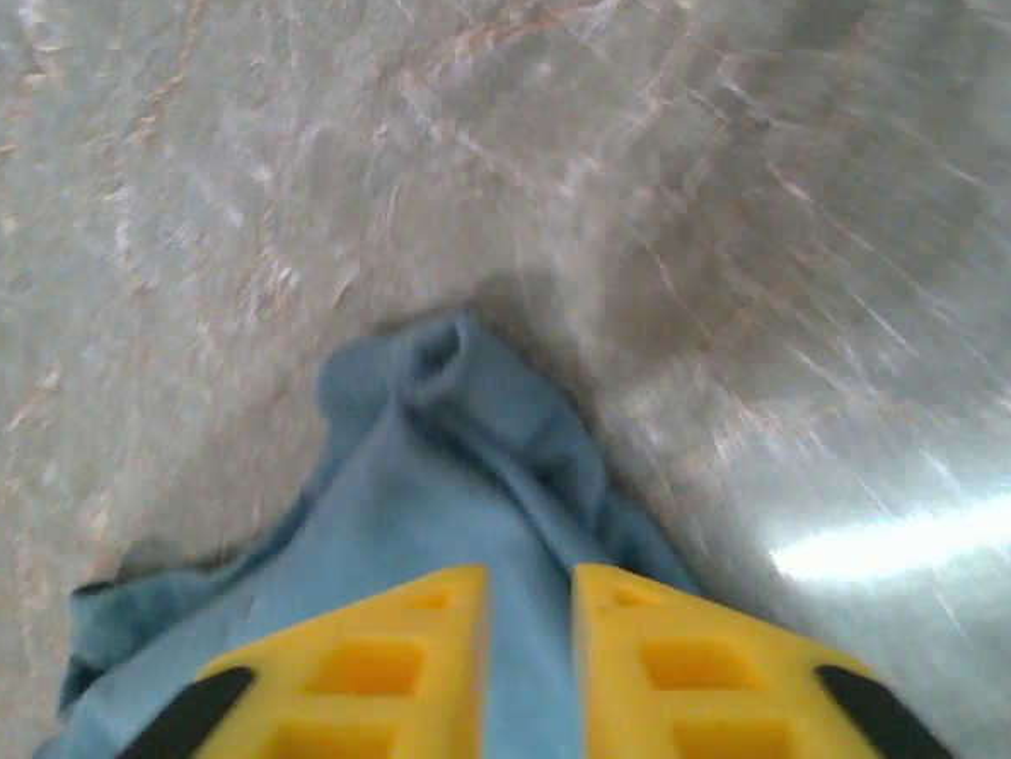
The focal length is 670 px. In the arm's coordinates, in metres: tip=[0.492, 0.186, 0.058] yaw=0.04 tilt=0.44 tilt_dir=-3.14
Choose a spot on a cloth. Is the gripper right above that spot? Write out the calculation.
Cloth: pixel (457, 461)
Where the gripper would land: (589, 501)
Error right in the picture ~ -0.024 m
Error up in the picture ~ 0.002 m
Picture right, in the arm's axes = (cos(yaw), sin(yaw)) = (cos(0.04), sin(0.04)) = (0.999, 0.040)
Picture up, in the arm's axes = (-sin(yaw), cos(yaw)) = (-0.040, 0.999)
Move = error right * picture right + error up * picture up = -0.024 * (0.999, 0.040) + 0.002 * (-0.040, 0.999) = (-0.024, 0.001) m
New position = tip + move = (0.492, 0.186) + (-0.024, 0.001) = (0.468, 0.187) m
Length of the move = sqrt((-0.024)**2 + 0.001**2) = 0.024 m
Lined up (within 0.02 m)? 0.024 >= 0.02, so no
